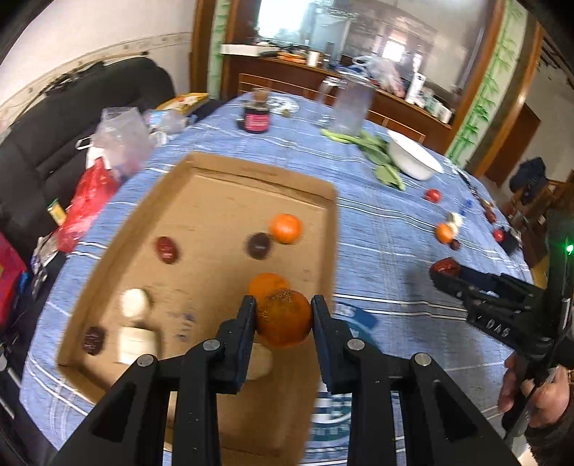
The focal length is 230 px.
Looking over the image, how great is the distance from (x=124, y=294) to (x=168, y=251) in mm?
60

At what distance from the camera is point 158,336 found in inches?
6.09

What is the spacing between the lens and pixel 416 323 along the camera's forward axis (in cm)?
21.2

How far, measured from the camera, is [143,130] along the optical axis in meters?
0.59

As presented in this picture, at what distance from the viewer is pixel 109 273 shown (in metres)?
0.16

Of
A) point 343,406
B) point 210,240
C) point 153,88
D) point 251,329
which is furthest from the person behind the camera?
point 153,88

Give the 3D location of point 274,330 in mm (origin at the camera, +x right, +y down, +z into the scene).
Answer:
(-6, 45, 96)

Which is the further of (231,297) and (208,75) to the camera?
(208,75)

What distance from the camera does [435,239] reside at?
313 mm

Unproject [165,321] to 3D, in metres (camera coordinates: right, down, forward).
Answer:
(-0.107, 0.076, 0.165)

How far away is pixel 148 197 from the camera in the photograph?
0.693 ft

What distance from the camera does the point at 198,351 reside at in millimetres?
67

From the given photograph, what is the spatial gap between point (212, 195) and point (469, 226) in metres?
0.51

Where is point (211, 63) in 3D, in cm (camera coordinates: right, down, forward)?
(-48.2, -110.9, 108.6)

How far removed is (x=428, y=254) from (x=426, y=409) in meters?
0.30

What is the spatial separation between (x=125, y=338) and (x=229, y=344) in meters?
0.12

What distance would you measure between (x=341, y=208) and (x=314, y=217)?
5.2 cm

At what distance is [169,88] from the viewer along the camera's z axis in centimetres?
94.6

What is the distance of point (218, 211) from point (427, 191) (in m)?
0.40

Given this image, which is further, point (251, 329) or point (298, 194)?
point (298, 194)

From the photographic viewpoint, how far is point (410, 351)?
0.618ft

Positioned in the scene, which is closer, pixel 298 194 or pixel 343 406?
pixel 343 406

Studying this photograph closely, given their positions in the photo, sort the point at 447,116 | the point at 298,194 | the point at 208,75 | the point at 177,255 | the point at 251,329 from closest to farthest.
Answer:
the point at 251,329 < the point at 177,255 < the point at 298,194 < the point at 447,116 < the point at 208,75
